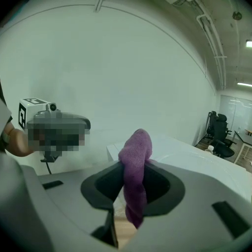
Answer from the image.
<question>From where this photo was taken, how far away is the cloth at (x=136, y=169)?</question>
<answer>8.0 cm</answer>
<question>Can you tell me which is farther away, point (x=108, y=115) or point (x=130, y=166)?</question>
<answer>Point (x=108, y=115)</answer>
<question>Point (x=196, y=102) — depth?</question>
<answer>112.2 cm</answer>
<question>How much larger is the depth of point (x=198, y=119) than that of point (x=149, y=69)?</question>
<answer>78.7 cm</answer>
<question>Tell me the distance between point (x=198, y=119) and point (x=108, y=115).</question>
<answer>205.2 cm</answer>
